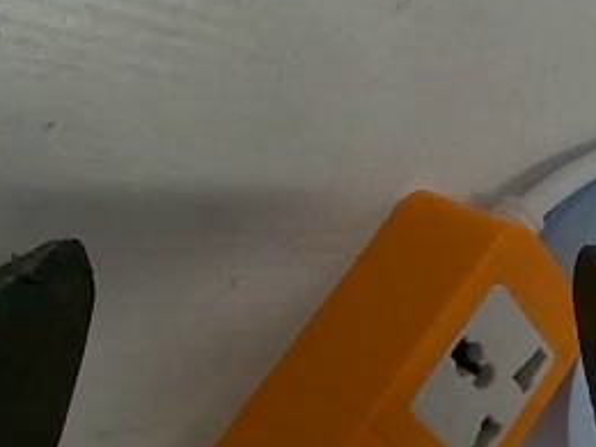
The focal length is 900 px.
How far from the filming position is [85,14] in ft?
0.514

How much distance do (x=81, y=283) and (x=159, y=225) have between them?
28 mm

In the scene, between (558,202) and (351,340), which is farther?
(558,202)

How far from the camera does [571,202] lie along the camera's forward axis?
24.3 cm

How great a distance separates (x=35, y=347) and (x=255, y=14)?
0.260ft

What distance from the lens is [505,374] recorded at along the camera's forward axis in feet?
0.663

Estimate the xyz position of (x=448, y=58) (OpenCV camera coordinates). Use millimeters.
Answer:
(36, -39, 209)

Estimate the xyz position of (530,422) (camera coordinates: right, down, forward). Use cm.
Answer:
(5.5, 4.7, 21.2)

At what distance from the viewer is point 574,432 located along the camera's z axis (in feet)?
0.747

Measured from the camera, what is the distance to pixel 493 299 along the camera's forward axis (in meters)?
0.193

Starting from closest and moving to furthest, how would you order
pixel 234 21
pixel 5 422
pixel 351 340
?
1. pixel 5 422
2. pixel 234 21
3. pixel 351 340

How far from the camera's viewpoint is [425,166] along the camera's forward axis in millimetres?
214

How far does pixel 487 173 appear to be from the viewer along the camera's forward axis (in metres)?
0.228

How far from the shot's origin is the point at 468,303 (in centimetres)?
18.8

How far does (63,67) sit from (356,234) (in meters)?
0.079

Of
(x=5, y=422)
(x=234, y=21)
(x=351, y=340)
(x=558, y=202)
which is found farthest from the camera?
(x=558, y=202)

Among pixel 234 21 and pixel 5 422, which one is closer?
pixel 5 422

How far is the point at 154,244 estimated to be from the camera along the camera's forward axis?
17.7 cm

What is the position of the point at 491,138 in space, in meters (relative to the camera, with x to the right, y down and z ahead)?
(0.049, -0.022, 0.225)

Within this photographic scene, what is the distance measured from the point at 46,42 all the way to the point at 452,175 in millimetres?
106

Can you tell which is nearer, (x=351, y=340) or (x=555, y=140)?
(x=351, y=340)

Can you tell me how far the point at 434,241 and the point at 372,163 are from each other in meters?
0.023
